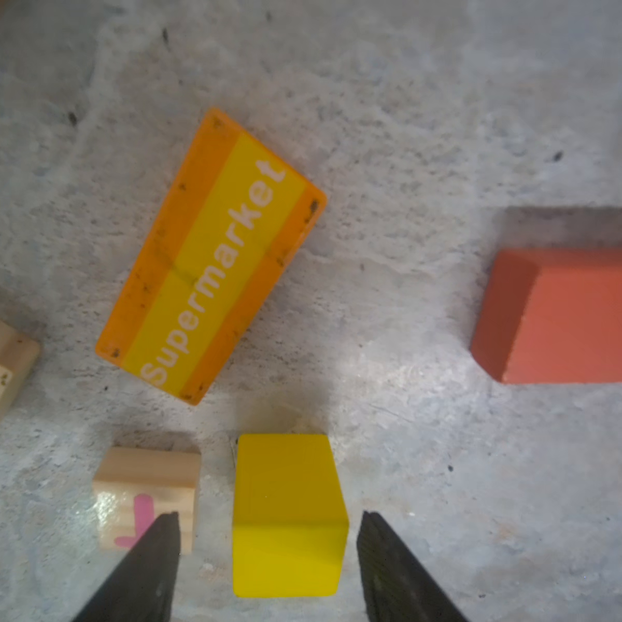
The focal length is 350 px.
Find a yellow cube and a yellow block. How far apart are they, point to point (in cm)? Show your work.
Yellow cube: pixel (291, 517), depth ~ 8.6 cm
Yellow block: pixel (242, 208), depth ~ 7.1 cm
Offset across the image ~ 6.7 cm
Depth offset = 8.6 - 7.1 = 1.5 cm
Total distance = sqrt(offset across the image**2 + depth offset**2) = sqrt(6.7**2 + 1.5**2) = 6.9 cm
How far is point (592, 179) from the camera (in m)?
0.084
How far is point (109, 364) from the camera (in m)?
0.102
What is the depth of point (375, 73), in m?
0.074
